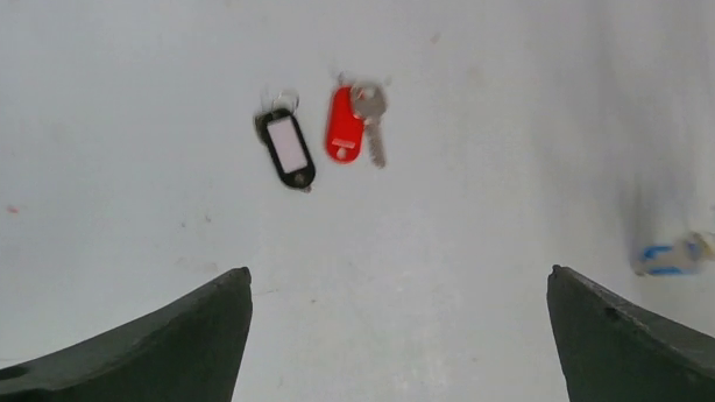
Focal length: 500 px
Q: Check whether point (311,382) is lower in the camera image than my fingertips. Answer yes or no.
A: Yes.
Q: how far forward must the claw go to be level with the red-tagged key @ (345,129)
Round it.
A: The red-tagged key @ (345,129): 6 in.
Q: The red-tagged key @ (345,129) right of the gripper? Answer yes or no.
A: no
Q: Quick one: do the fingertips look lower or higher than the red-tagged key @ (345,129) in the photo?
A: The fingertips are lower in the photo.
